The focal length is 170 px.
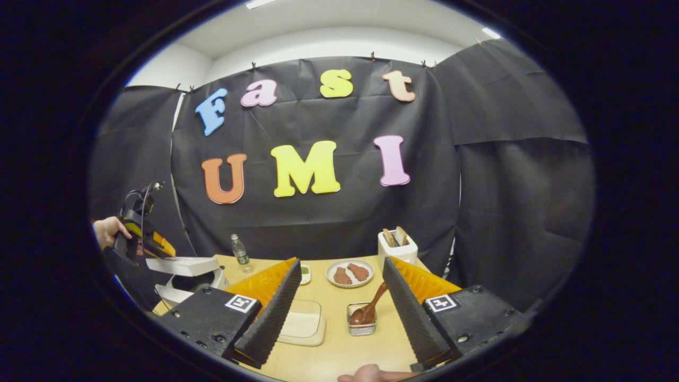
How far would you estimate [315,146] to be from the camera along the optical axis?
2.853ft

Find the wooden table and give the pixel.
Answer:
(339, 350)

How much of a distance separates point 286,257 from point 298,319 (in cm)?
52.8

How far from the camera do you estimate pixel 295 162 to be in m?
0.867

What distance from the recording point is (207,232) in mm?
806

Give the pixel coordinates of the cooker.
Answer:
[183, 272]

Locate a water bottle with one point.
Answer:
(240, 251)

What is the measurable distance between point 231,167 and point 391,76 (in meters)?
1.212

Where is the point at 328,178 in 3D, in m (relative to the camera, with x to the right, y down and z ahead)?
(-0.067, -0.094, 0.884)

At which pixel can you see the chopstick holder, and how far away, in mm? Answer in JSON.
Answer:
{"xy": [362, 321], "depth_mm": 305}

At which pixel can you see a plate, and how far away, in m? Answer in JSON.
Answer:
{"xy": [350, 272], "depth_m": 0.655}

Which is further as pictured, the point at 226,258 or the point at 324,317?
the point at 226,258

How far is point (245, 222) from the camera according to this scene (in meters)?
0.847

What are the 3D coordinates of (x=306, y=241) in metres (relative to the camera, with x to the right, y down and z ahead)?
(-0.192, 0.293, 0.882)

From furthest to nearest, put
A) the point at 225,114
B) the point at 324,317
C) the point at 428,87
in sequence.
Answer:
1. the point at 428,87
2. the point at 225,114
3. the point at 324,317

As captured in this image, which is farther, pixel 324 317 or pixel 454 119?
pixel 454 119

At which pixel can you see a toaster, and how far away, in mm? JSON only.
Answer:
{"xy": [397, 246], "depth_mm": 615}

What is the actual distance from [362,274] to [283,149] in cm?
79.8

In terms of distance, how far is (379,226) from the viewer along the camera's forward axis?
908 millimetres

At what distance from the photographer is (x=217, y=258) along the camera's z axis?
0.757 meters

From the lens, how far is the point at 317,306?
460 millimetres

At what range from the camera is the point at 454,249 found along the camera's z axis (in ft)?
3.019

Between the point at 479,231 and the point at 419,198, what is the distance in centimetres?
45.2
